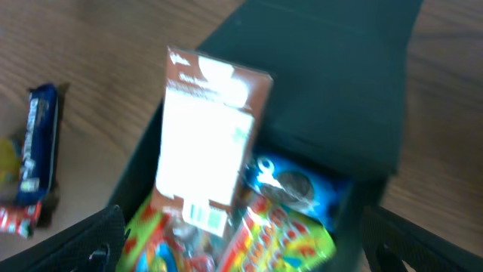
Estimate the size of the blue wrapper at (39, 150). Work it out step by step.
Real size ≈ 14.6 cm
Edges: (32, 203), (48, 84)
Size in pixels = sqrt((48 - 32)^2 + (203 - 84)^2) = 120 px
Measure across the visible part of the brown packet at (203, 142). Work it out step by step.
Real size ≈ 7.0 cm
Edges: (161, 129), (248, 156)
Size in pixels = sqrt((248 - 161)^2 + (156 - 129)^2) = 91 px
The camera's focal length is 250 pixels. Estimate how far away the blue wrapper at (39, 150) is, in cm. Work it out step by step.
Depth = focal length * real size / size in pixels = 250 * 14.6 / 120 = 30.4 cm
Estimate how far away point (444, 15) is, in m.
0.28
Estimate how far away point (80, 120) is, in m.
0.31
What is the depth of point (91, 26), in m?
0.34
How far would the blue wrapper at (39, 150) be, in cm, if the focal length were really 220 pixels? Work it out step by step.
Depth = focal length * real size / size in pixels = 220 * 14.6 / 120 = 26.8 cm
